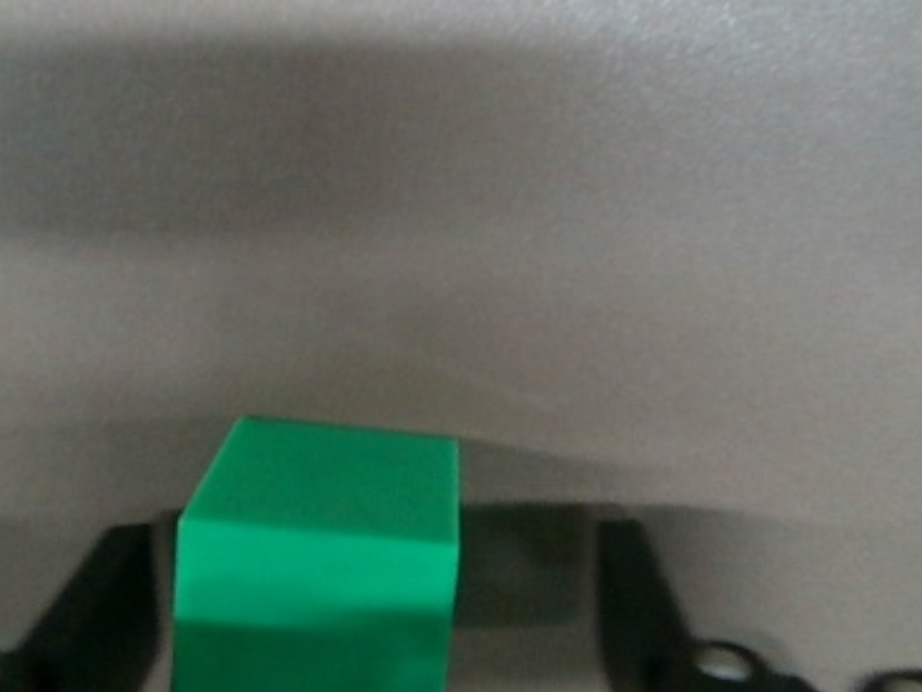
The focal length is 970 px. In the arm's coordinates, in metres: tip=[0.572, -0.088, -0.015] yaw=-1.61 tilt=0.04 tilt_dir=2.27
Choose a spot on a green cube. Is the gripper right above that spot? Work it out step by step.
Green cube: at (314, 623)
Spot straight below the gripper: (375, 557)
Gap right in the image ≈ -0.004 m
Gap up in the image ≈ 0.014 m (as if seen from straight overhead; perspective puts the point's pixel below the landing spot)
Image right, in the arm's axes = (cos(yaw), sin(yaw)) = (cos(-1.61), sin(-1.61)) = (-0.039, -0.999)
Image up, in the arm's axes = (-sin(yaw), cos(yaw)) = (0.999, -0.039)
Move = gap right × image right + gap up × image up = -0.004 × (-0.039, -0.999) + 0.014 × (0.999, -0.039) = (0.014, 0.003) m
Goal = tip + move = (0.572, -0.088) + (0.014, 0.003) = (0.586, -0.085) m
Distance to move = √(0.014² + 0.003²) = 0.014 m
Lined up (within 0.02 m)? 0.014 < 0.02, so yes
